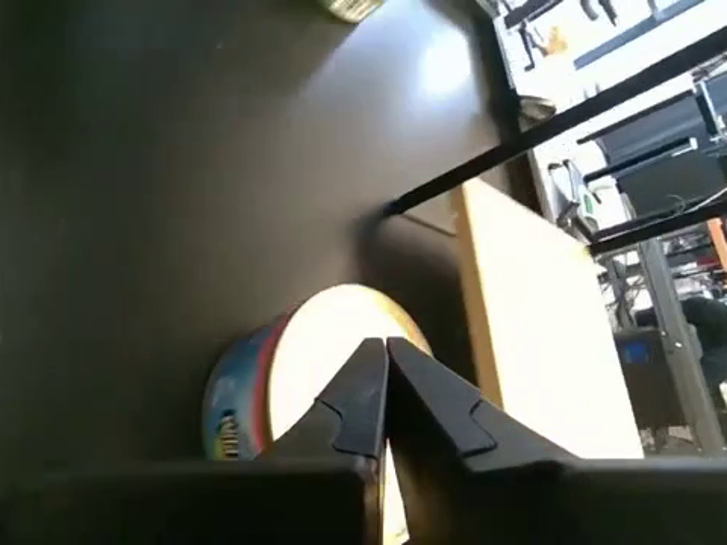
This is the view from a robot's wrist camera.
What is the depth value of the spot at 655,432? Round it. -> Estimated at 2.47 metres.
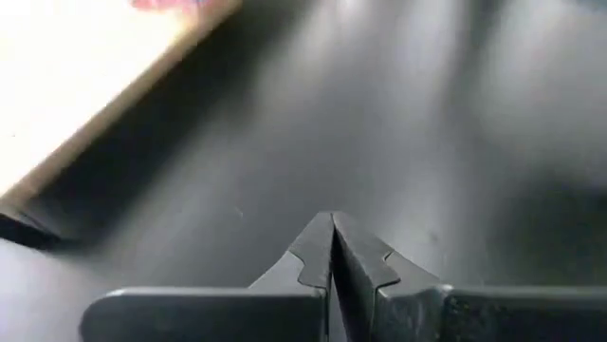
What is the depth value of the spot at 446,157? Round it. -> Estimated at 0.18 metres.
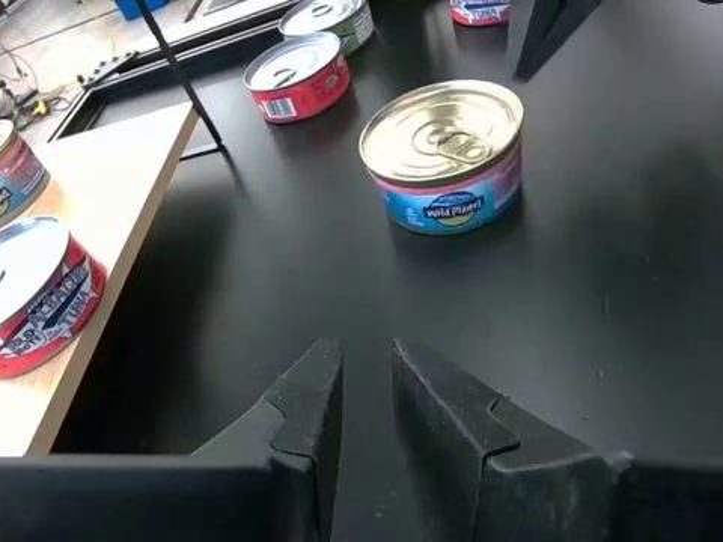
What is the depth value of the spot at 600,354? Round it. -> Estimated at 0.20 metres.
